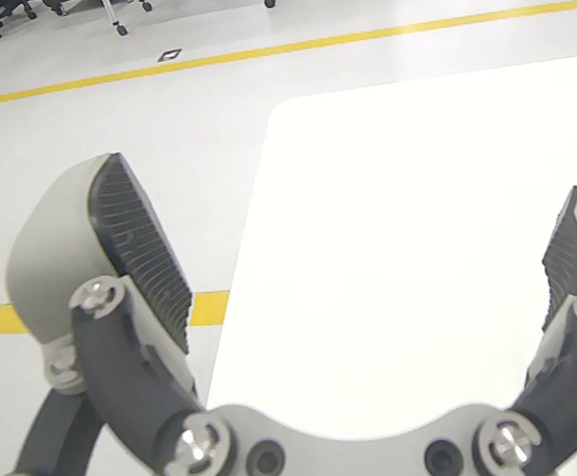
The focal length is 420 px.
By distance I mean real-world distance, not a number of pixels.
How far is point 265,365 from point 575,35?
1.893m

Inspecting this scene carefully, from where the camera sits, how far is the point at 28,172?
194.9 centimetres

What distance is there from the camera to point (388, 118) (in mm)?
428

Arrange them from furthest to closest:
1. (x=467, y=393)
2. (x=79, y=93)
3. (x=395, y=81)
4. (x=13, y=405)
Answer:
1. (x=79, y=93)
2. (x=395, y=81)
3. (x=13, y=405)
4. (x=467, y=393)

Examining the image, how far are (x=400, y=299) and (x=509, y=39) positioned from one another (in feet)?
5.781

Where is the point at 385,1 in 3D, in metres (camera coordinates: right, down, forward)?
(0.509, -1.276, 2.077)

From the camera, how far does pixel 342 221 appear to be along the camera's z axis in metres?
0.370

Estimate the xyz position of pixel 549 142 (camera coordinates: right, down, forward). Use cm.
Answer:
(23.8, -8.5, 34.6)

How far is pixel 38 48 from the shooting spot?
2.994 meters

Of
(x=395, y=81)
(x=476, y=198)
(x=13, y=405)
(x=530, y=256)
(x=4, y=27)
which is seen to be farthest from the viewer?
(x=4, y=27)

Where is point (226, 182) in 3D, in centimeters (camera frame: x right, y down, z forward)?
(-21.7, -19.6, 153.7)

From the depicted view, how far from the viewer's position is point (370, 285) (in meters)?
0.328

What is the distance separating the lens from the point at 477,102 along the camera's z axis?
0.403m

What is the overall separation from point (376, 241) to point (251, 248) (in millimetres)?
110

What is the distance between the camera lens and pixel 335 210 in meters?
0.379

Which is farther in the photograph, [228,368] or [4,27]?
[4,27]

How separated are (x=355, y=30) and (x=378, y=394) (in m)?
2.055

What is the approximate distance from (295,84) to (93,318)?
1.862 metres

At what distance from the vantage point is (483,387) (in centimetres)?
26.2

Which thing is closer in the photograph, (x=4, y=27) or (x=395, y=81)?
(x=395, y=81)

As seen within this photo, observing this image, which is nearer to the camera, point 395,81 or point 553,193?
point 553,193

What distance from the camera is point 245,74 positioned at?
1975mm

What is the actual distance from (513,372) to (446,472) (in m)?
0.230
